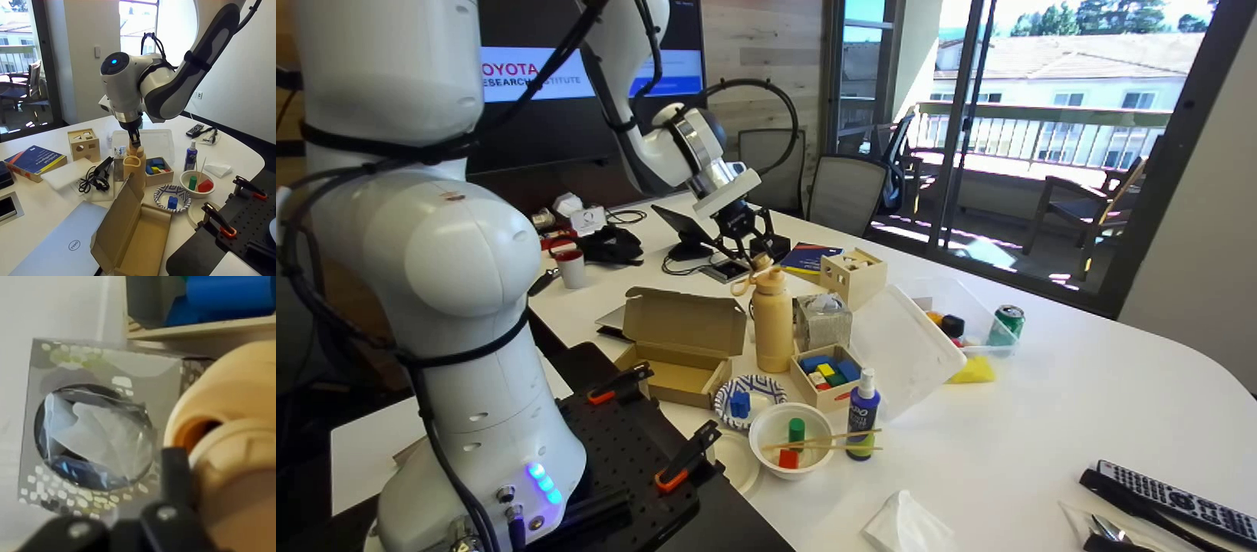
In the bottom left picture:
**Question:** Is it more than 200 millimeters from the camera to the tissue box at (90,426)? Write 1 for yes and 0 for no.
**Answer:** 1

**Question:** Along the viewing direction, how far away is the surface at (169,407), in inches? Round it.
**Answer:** 14 inches

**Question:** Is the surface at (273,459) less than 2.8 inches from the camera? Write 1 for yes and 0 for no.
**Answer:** 0

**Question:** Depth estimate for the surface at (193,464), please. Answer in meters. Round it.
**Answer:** 0.17 meters

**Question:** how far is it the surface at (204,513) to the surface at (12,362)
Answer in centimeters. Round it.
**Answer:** 36 centimeters

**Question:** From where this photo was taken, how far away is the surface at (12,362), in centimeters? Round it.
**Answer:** 50 centimeters

